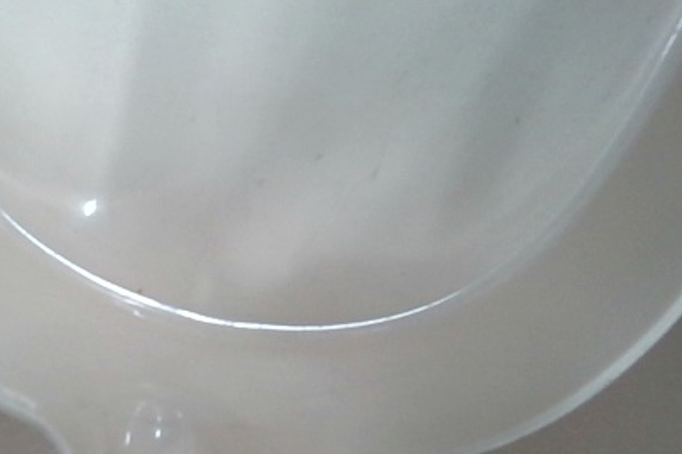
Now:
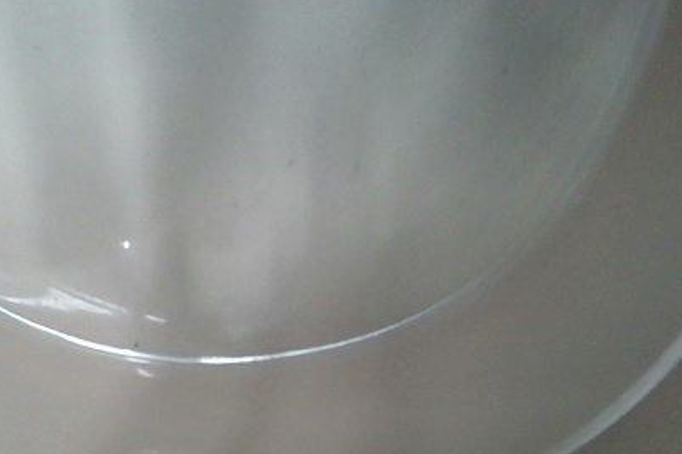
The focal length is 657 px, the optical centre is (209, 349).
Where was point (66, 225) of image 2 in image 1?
[138, 154]
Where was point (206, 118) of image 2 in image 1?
[297, 100]
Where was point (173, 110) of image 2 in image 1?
[270, 83]
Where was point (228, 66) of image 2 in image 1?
[331, 61]
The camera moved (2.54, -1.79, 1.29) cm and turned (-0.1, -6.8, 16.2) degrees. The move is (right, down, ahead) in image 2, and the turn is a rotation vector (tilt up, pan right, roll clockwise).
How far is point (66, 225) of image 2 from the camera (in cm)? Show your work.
Match in image 1: (138, 154)
Lens distortion: small
With the camera's turn undone = (138, 154) rotated by (0.1, 6.8, -16.2) degrees = (164, 171)
Parallax in x = 164 − 66 = 98 px
Pixels from centre = 164 − 209 = -45 px
Depth = (focal length × move right − pixels from centre × move ahead) ÷ parallax = (657 × 2.54 − (-45) × 1.29) ÷ 98 = (1668.78 − (-58.05)) ÷ 98 = 1726.83 ÷ 98 = 17.6 cm
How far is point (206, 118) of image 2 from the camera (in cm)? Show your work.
Match in image 1: (297, 100)
Lens distortion: small
With the camera's turn undone = (297, 100) rotated by (0.1, 6.8, -16.2) degrees = (302, 69)
Parallax in x = 302 − 206 = 96 px
Pixels from centre = 302 − 209 = 93 px
Depth = (focal length × move right − pixels from centre × move ahead) ÷ parallax = (657 × 2.54 − 93 × 1.29) ÷ 96 = (1668.78 − 119.97) ÷ 96 = 1548.81 ÷ 96 = 16.1 cm
